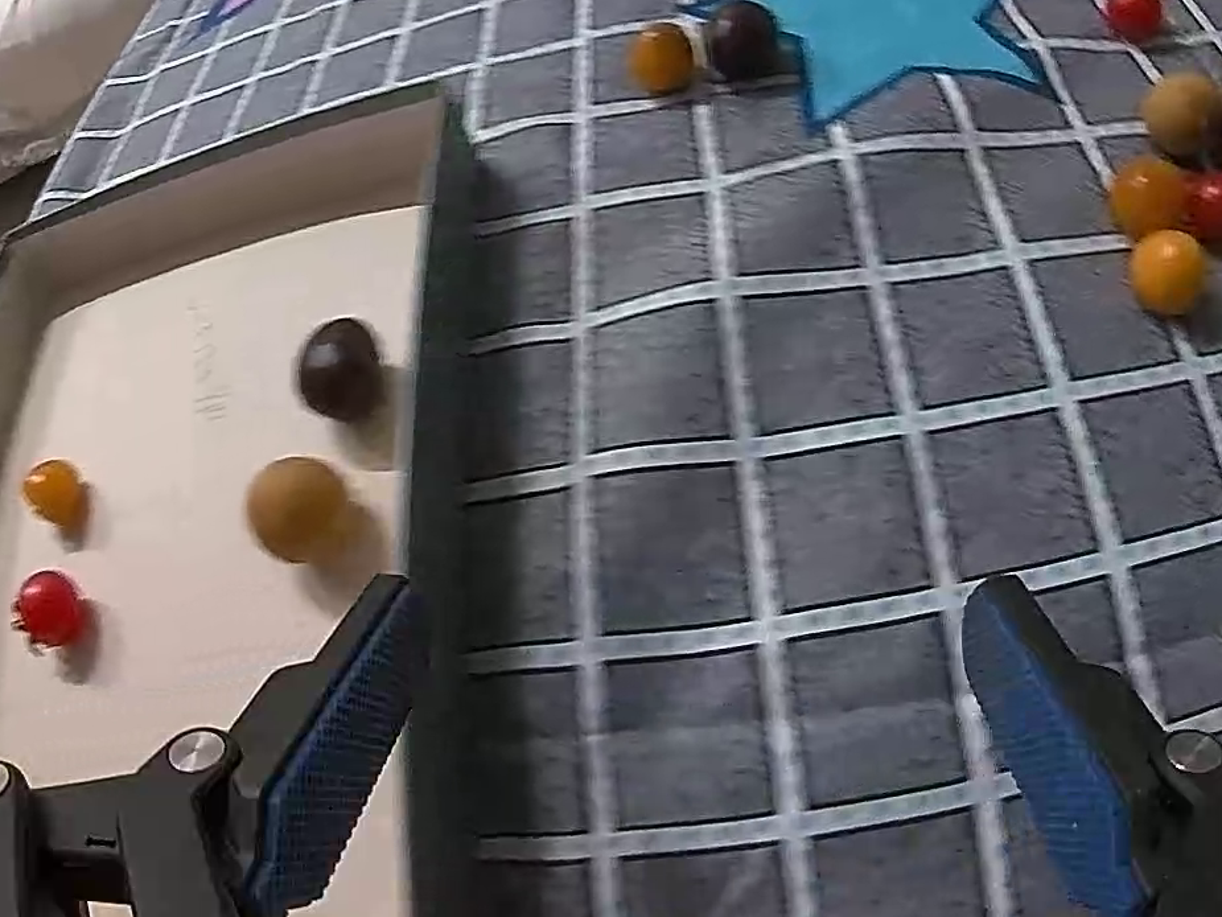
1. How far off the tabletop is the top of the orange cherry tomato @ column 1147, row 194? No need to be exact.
Its top is 2 cm up.
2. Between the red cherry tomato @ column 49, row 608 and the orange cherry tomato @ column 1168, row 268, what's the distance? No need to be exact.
Looks like 32 cm.
